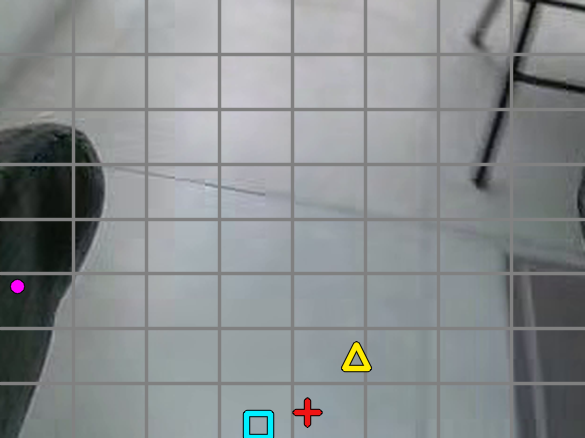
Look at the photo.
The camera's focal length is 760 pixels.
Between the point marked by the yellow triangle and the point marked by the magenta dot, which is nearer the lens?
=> the point marked by the magenta dot
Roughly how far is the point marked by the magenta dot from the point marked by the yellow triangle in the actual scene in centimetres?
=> 87.1 cm
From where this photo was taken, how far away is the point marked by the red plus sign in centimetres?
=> 88.1 cm
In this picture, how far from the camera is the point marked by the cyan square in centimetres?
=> 86.9 cm
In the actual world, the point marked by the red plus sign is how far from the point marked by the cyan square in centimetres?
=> 5.7 cm
